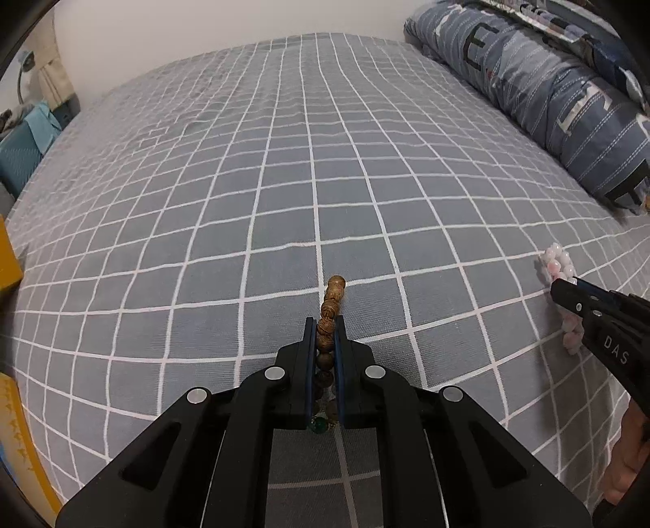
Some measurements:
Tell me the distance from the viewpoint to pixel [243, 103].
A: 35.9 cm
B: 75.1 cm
A: 35.9 cm

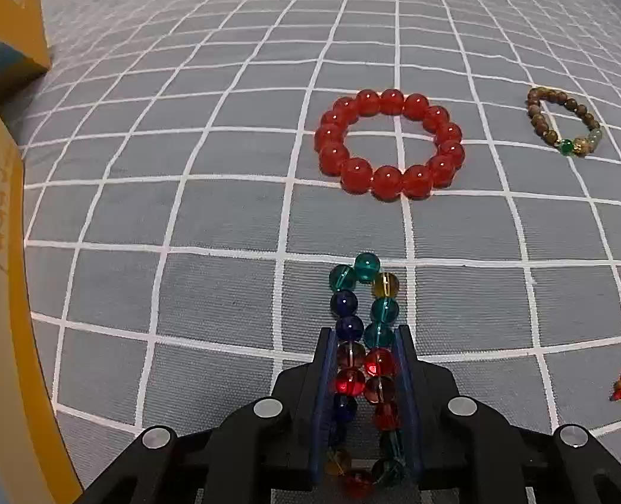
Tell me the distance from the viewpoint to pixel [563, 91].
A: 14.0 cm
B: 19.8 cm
B: 19.8 cm

